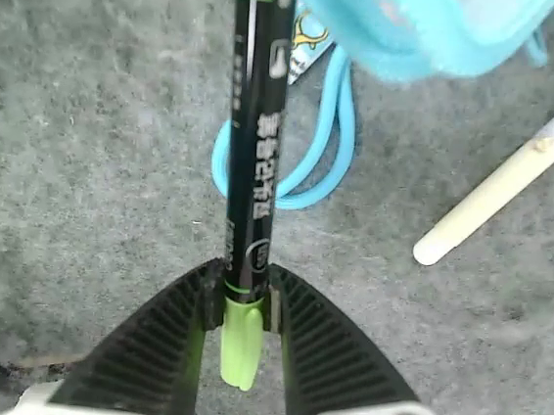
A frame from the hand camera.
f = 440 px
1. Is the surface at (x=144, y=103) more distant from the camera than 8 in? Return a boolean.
false
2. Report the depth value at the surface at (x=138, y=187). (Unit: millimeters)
178 mm
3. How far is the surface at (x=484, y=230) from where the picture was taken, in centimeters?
18.8 cm
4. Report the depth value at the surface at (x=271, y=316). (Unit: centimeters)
11.7 cm
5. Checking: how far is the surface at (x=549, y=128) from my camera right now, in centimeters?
16.8 cm
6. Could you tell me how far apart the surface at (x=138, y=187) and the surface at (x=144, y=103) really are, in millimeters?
35 mm
